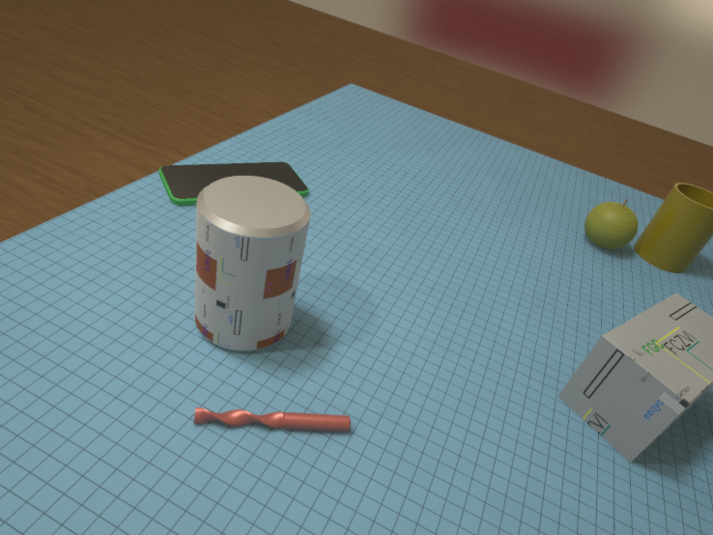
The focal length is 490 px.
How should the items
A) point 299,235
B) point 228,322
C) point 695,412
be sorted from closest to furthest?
point 299,235
point 228,322
point 695,412

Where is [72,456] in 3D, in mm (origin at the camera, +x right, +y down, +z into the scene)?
(-161, 107, 278)

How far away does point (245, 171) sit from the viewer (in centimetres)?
56.4

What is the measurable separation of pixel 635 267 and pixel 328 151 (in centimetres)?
42.1

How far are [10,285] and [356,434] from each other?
278 millimetres

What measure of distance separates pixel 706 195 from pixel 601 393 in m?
0.398

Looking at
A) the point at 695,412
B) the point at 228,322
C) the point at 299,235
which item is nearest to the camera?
the point at 299,235

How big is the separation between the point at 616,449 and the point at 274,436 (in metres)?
0.255

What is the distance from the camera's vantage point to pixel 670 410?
1.071ft

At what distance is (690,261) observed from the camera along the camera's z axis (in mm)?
605

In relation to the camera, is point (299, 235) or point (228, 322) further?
point (228, 322)

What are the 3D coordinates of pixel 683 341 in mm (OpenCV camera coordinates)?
(250, 57, 371)

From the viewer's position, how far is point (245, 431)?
0.313 m

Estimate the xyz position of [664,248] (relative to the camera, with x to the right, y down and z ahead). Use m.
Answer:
(0.380, -0.023, 0.602)

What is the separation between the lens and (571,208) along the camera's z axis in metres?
0.703

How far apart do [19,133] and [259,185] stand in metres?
1.953

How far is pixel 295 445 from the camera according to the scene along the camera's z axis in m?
0.312

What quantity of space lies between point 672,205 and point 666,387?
1.148 feet

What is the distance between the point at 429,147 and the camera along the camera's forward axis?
0.768 meters

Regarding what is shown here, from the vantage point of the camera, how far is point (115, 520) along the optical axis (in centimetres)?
25.7

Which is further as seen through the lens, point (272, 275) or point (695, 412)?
point (695, 412)

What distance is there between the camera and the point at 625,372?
0.347 m
